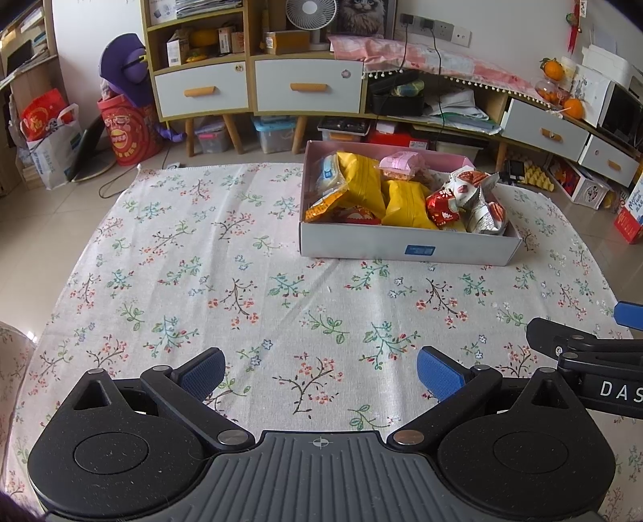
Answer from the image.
- sensor-to-floral cloth at <241, 289> distance: 0.29 m
- sensor-to-spot at <241, 97> distance: 0.90 m
- sensor-to-spot at <505, 276> distance: 0.31 m
- sensor-to-spot at <361, 239> distance: 0.29 m
- sensor-to-spot at <124, 153> distance: 1.05 m
- sensor-to-spot at <335, 32> distance: 0.88 m
- farther of the spot at <137, 368> and the spot at <570, 313>: the spot at <570, 313>
- the spot at <505, 276> ↔ the floral cloth at <241, 289> distance: 0.30 m
